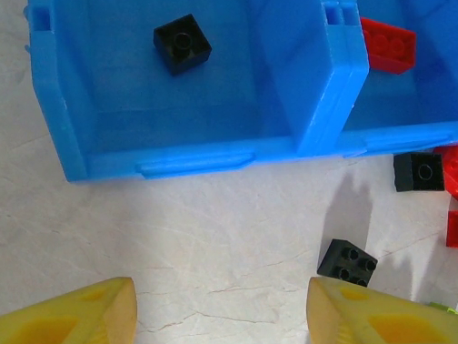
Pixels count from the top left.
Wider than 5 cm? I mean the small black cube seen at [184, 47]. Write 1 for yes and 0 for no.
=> 0
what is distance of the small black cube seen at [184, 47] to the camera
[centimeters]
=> 25.8 cm.
